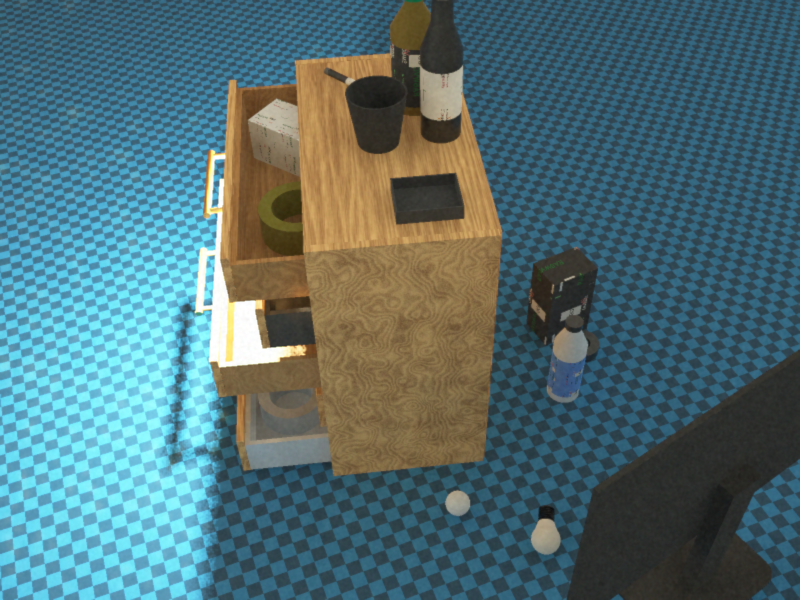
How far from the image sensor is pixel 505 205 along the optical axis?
2000mm

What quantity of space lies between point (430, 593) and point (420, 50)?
0.80 m

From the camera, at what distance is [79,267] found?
188.7 centimetres

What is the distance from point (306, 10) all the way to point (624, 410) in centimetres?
165.1

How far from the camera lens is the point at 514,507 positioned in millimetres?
1458

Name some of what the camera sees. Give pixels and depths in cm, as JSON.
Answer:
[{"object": "ball", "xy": [457, 503], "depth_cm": 142.4}, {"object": "bottle", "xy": [567, 361], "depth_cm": 152.7}]

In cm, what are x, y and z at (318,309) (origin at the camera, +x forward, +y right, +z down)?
(122.0, -11.2, 1.3)

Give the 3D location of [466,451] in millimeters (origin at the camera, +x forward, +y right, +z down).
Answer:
(1498, 112, 255)

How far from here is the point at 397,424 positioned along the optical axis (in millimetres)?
1424

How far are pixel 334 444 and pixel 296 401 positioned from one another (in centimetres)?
18.4

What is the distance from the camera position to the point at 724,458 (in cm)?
111.1

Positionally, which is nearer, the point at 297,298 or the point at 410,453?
the point at 297,298

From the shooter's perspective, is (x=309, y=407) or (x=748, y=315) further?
(x=748, y=315)

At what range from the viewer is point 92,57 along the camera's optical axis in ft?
8.18

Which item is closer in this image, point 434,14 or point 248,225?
point 434,14

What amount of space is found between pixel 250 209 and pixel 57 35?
1.58 metres

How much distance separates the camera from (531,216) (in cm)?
197.2

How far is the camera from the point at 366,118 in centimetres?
123.6
